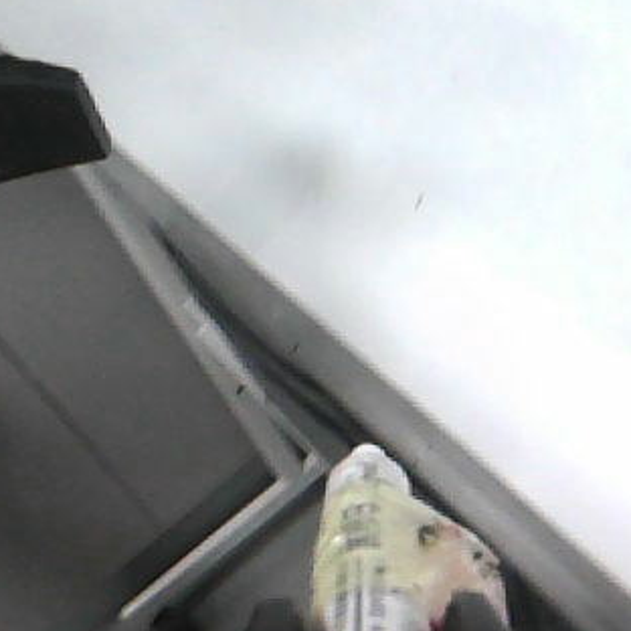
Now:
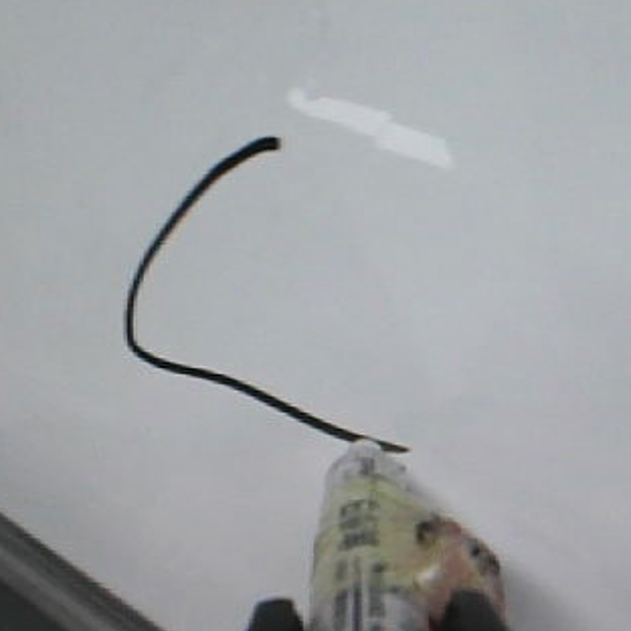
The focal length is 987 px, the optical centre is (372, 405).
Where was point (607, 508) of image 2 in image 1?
out of view
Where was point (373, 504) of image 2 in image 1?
moved
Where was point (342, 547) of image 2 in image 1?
moved
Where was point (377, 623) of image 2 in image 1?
moved
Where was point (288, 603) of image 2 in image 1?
on the gripper
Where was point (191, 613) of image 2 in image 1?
out of view
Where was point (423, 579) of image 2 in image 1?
moved
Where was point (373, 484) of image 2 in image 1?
moved
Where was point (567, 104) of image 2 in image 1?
out of view
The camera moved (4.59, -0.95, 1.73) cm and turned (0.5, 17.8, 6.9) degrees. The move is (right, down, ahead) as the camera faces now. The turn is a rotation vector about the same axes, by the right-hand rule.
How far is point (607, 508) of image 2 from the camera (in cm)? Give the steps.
Same point in image 1: out of view, so can't triangulate
Depth by eye ≈ 19.0 cm
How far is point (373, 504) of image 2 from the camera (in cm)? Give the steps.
Same point in image 1: it moved, so can't triangulate
Depth by eye ≈ 14.2 cm
